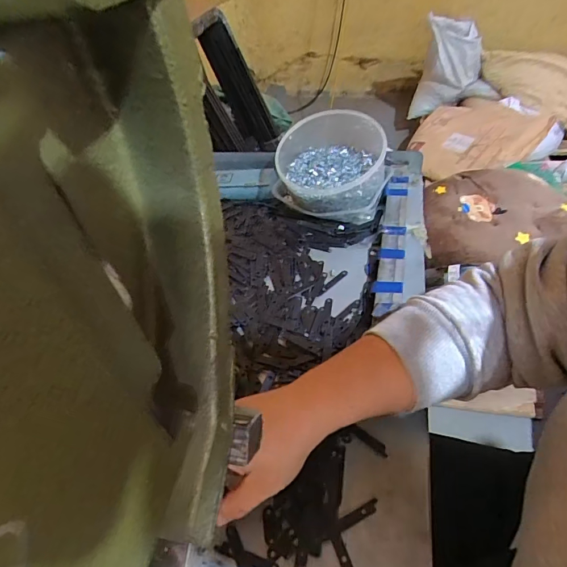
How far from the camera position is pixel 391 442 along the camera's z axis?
377 millimetres

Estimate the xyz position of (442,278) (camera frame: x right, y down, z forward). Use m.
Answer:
(0.377, -0.013, 1.005)

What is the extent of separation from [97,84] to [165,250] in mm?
61

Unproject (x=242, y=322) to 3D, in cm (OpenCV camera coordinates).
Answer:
(-4.7, 4.5, 48.6)

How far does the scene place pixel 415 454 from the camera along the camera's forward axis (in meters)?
0.367

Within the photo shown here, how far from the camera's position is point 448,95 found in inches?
82.03

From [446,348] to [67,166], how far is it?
11.87 inches

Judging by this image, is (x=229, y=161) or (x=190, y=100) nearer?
(x=190, y=100)

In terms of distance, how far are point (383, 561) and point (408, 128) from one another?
228.6 cm

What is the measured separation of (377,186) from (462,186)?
0.602m

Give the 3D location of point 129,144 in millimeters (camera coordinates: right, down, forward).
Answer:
(-54, -49, 148)

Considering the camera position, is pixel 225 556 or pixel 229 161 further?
pixel 229 161

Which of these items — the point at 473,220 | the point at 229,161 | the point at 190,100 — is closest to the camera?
the point at 190,100

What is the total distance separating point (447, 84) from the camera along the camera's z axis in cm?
203.8

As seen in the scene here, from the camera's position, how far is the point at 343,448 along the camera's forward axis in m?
0.377

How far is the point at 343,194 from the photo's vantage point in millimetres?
555

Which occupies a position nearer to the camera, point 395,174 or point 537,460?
point 537,460

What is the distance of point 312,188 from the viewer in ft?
1.858

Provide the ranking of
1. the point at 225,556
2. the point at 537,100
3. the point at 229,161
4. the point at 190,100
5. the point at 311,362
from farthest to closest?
the point at 537,100
the point at 229,161
the point at 311,362
the point at 225,556
the point at 190,100

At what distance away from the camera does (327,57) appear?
261.2 cm

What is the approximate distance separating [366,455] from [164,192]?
308mm

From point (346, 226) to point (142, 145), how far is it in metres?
0.460

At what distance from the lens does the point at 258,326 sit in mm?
477
